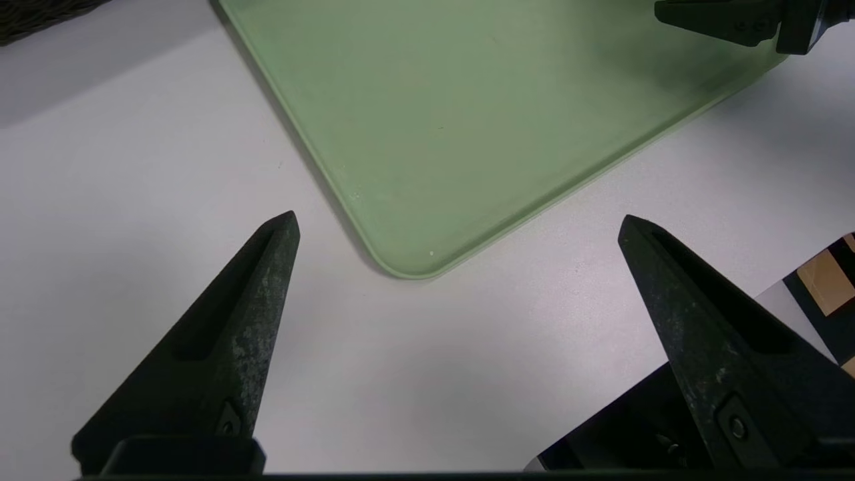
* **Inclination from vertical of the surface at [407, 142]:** 90°
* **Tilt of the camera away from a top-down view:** 9°
